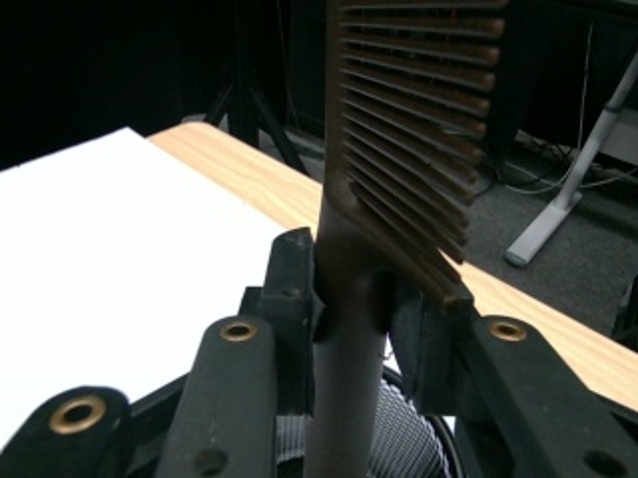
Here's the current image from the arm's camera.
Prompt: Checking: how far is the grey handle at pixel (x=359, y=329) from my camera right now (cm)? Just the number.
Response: 9.3

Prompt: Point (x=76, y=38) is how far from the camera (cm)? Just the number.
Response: 103.6

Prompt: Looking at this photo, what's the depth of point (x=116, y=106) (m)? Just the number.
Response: 1.186

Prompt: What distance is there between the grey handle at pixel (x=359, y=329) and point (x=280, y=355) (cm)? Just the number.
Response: 2.2

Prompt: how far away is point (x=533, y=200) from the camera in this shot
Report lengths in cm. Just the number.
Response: 161.1

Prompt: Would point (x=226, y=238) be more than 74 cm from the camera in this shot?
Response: no

